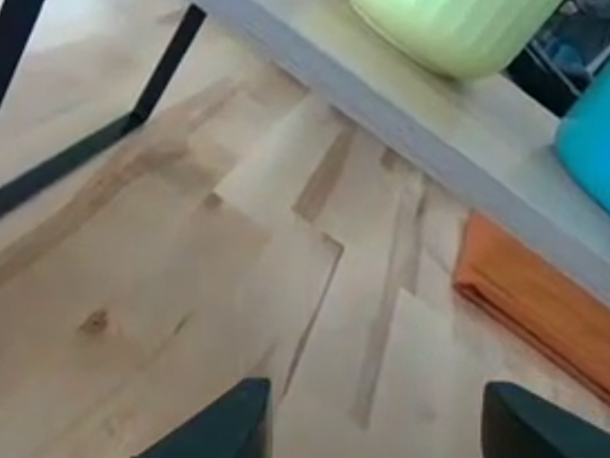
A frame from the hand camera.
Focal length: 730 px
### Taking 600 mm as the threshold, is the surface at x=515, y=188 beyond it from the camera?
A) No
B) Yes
A

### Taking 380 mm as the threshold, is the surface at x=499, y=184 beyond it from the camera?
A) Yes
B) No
B

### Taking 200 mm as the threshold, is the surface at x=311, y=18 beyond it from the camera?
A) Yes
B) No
A

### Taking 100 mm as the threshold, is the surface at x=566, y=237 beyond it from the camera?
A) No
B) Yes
B

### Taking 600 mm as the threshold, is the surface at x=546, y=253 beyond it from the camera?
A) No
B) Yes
A

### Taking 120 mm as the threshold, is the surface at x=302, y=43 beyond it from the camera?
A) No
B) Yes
B

